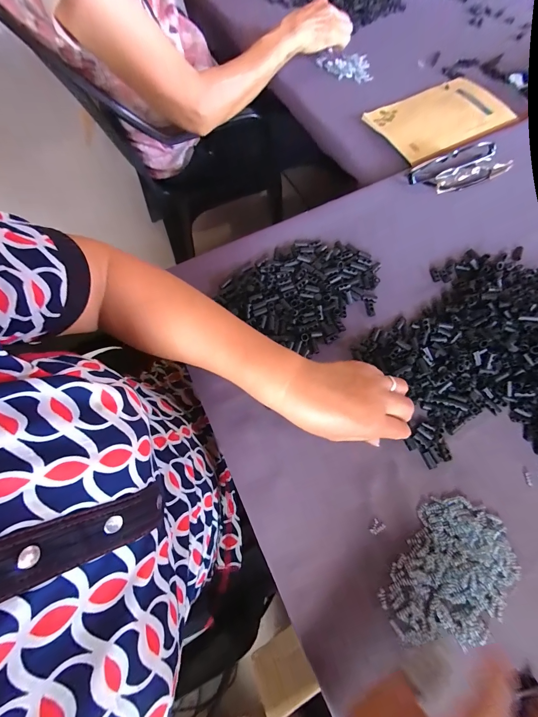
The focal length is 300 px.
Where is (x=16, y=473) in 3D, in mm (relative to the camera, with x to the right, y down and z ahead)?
(-132, 60, 159)

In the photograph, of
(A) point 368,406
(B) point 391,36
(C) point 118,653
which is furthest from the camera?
(B) point 391,36

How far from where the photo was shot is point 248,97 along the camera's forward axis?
0.528 metres

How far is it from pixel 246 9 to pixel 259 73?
407 mm

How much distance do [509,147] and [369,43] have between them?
39.1cm

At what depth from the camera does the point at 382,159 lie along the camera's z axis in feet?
1.770

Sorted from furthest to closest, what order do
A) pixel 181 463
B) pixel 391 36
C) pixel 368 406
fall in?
pixel 391 36
pixel 181 463
pixel 368 406

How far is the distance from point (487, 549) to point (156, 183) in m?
0.909

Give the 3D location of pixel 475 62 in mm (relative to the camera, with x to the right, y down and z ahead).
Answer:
(391, -562, 578)

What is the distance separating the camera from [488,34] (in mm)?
613

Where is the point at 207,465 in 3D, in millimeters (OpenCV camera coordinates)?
(-70, 120, 343)

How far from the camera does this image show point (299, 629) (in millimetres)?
280

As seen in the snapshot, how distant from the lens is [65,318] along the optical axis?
235 mm

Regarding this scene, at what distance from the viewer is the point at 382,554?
0.988ft

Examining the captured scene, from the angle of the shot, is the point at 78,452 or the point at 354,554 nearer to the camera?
the point at 78,452

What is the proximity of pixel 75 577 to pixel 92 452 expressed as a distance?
0.224 ft

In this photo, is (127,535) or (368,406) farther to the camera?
(368,406)

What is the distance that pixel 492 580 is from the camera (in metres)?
0.287

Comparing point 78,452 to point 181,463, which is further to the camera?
point 181,463

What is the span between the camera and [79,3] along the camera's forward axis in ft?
1.234

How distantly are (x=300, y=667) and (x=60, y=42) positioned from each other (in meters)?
1.068

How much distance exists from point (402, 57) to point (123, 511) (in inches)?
33.72

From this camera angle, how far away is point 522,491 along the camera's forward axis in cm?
31.7
